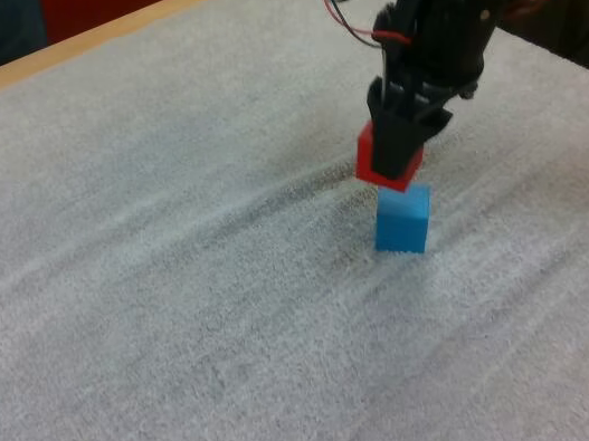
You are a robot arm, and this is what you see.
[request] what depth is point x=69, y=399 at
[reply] approx. 441 millimeters
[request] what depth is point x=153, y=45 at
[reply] approx. 763 millimeters
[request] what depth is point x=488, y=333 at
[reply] approx. 454 millimeters
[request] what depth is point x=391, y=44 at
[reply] approx. 383 millimeters
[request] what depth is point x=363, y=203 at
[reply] approx. 562 millimeters
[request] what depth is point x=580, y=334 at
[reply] approx. 447 millimeters
